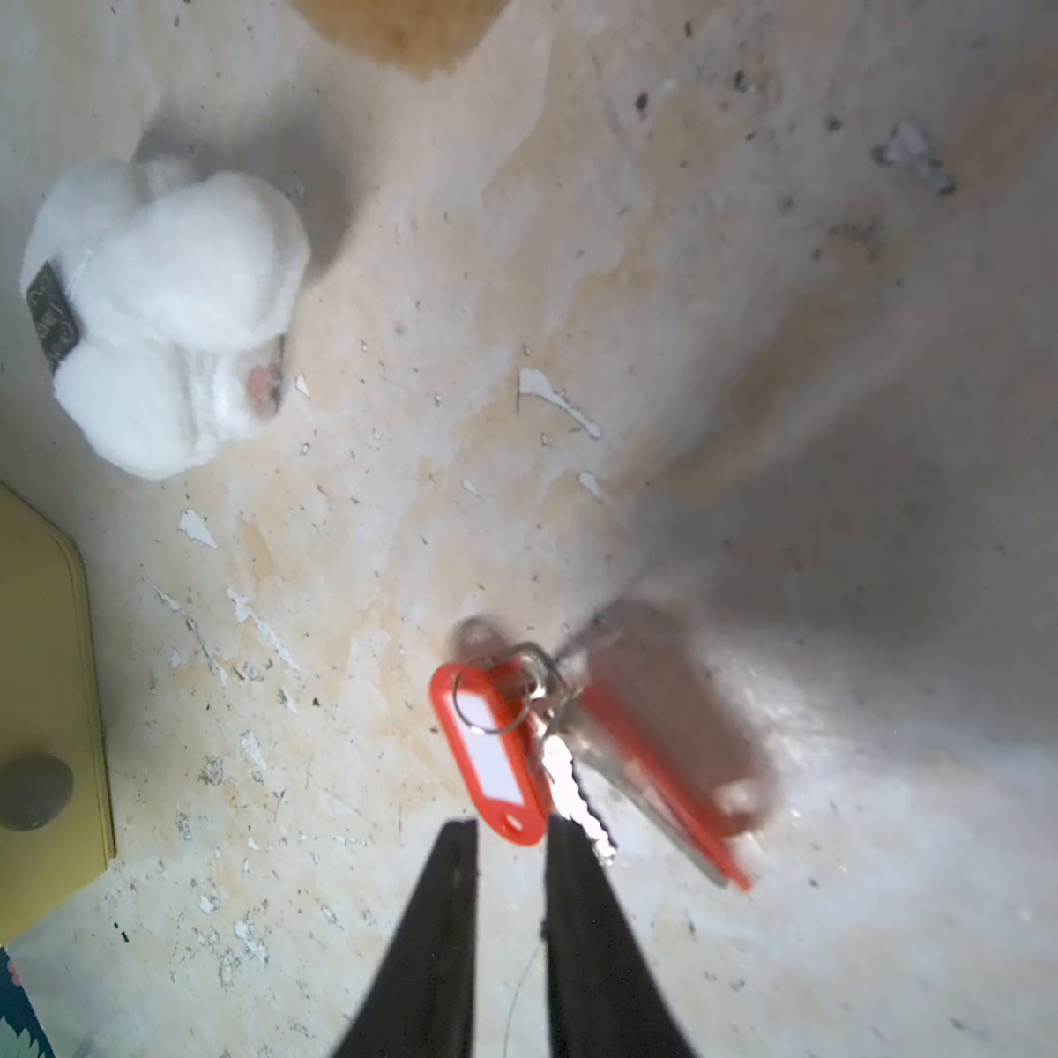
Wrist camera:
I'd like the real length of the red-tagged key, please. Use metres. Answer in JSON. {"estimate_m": 0.047}
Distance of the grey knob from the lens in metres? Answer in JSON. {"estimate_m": 0.254}
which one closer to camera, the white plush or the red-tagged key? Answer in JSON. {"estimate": "white plush"}
